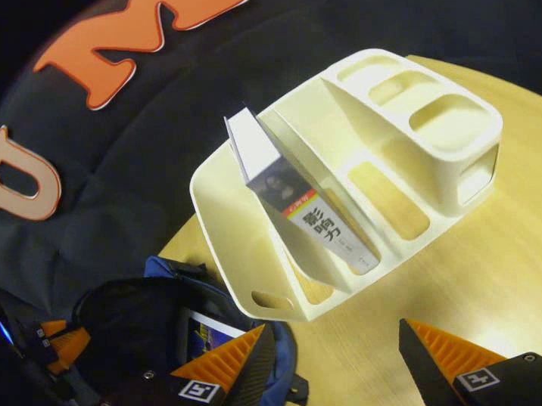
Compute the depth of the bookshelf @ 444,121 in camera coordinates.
Roughly 18.4 cm.
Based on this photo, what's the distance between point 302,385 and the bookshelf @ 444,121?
Estimated: 43.7 cm.
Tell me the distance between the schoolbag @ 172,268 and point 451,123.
I'd say 47.6 cm.
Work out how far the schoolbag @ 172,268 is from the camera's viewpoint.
I'd say 40.6 cm.
